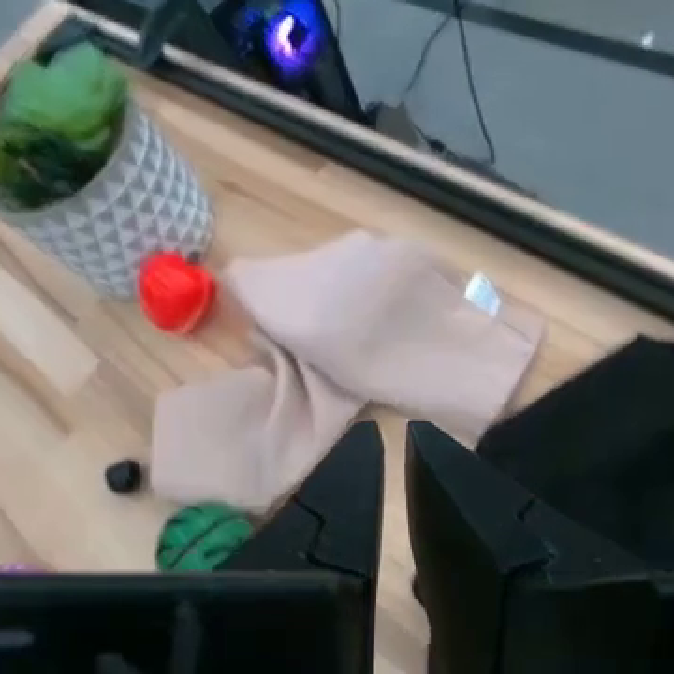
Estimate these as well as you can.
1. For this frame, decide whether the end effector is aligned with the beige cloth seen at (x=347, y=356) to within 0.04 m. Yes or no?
No.
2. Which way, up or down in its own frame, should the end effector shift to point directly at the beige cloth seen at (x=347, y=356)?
Down.
